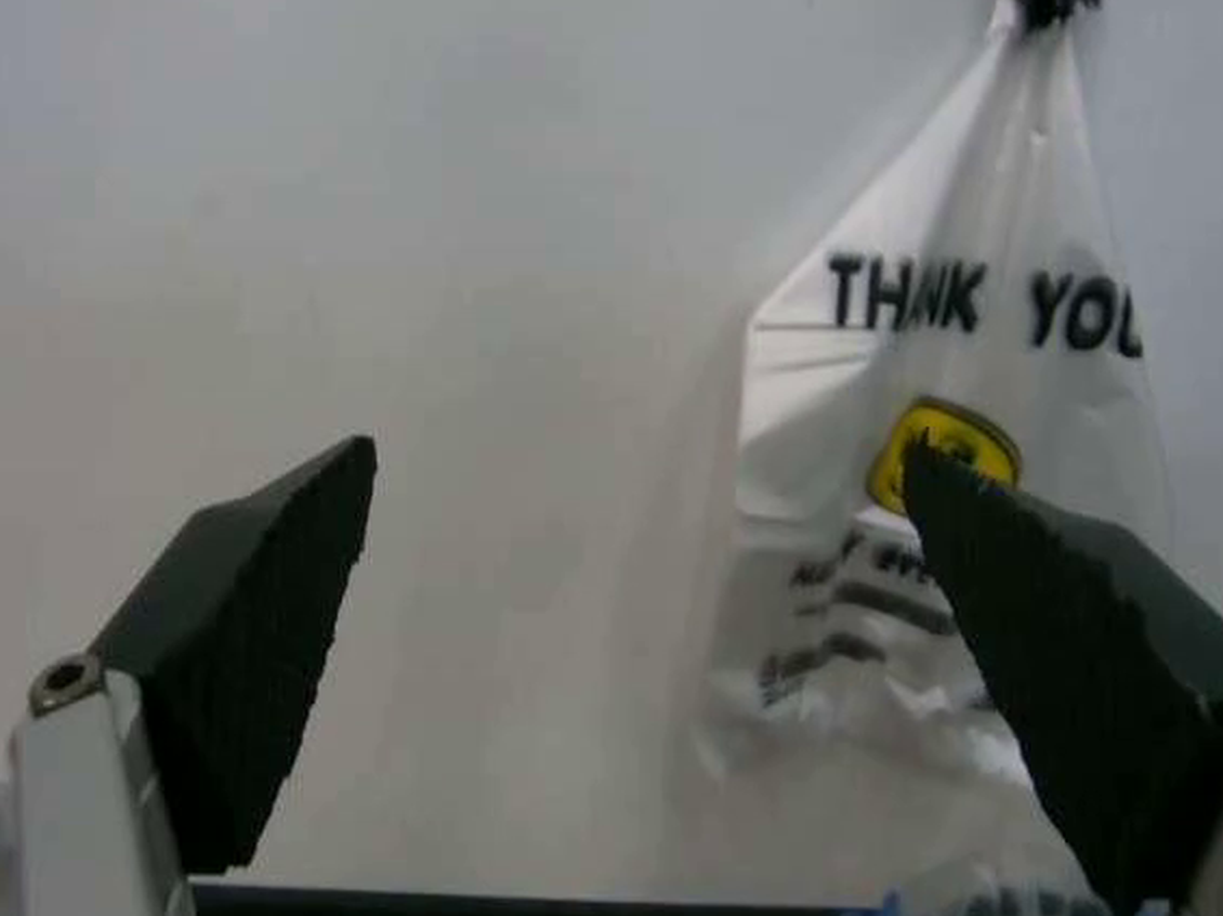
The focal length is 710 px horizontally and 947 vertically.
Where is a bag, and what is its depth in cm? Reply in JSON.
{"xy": [962, 315], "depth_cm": 44.8}
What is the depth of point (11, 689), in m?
0.45
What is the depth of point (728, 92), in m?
0.40
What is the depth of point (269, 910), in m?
0.52
